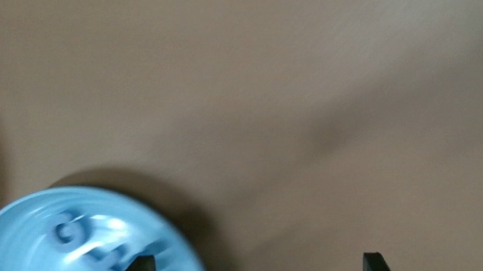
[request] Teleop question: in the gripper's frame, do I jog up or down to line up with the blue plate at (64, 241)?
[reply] down
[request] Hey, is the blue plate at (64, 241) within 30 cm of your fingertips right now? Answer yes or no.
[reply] yes
